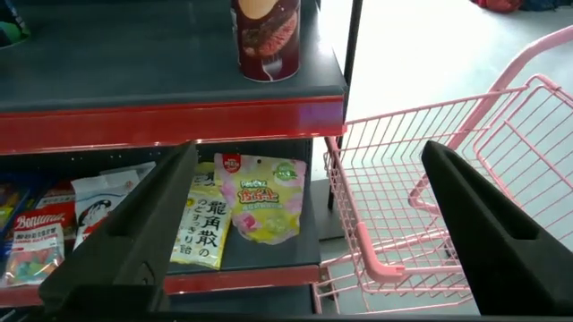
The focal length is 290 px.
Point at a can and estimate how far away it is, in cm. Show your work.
Position in the image: (265, 18)
Opposite edges: (236, 41), (299, 41)
Apparent span = 299 - 236 = 63 px
Actual span ≈ 5.9 cm
Distance from the camera = focal length * actual span / apparent span = 290 * 5.9 / 63 = 27.2 cm
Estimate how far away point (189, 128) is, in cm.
28.5
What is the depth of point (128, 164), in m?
0.752
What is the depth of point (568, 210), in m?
1.339
